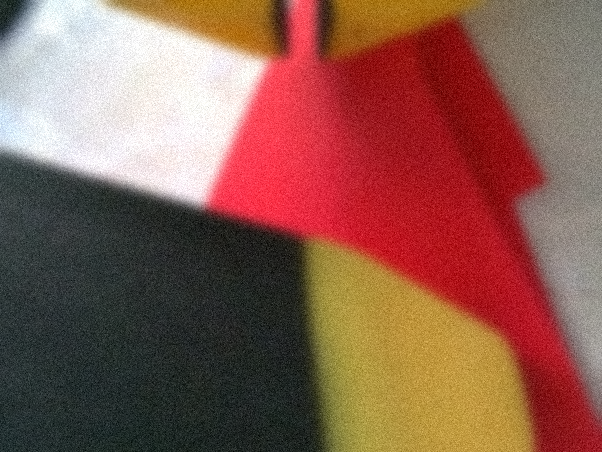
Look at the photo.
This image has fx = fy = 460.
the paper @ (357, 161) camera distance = 9.0 cm
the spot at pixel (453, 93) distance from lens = 8.0 cm
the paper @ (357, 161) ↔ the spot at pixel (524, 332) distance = 4.3 cm
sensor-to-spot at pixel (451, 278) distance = 7.4 cm
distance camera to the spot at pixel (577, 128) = 6.7 cm
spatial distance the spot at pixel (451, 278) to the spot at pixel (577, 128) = 2.9 cm
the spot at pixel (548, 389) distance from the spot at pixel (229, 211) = 7.6 cm
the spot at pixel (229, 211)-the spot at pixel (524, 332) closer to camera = the spot at pixel (524, 332)
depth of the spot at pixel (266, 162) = 10.7 cm
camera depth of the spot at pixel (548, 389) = 6.2 cm
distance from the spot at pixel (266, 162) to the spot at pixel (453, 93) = 4.6 cm
